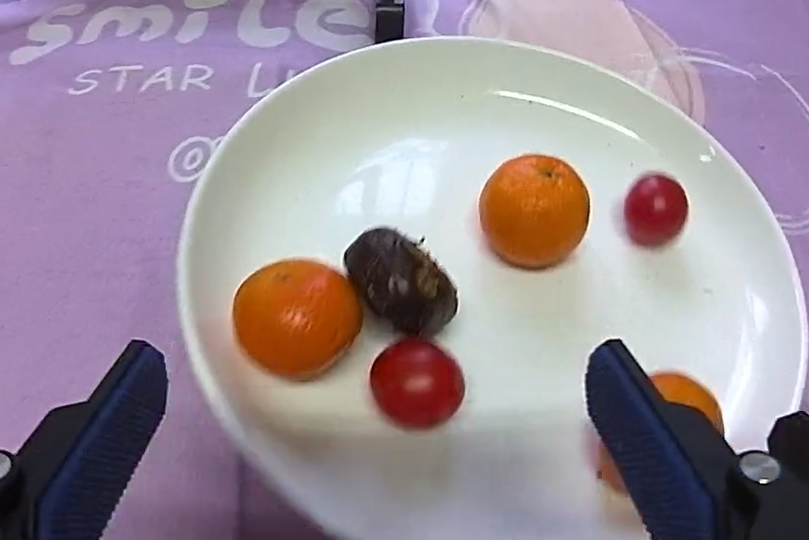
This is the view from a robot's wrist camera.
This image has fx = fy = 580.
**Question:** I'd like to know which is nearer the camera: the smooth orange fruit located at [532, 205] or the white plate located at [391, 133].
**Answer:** the smooth orange fruit

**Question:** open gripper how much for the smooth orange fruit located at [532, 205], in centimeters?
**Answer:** around 4.5 cm

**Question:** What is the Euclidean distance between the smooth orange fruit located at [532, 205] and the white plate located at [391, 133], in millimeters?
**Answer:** around 87 mm

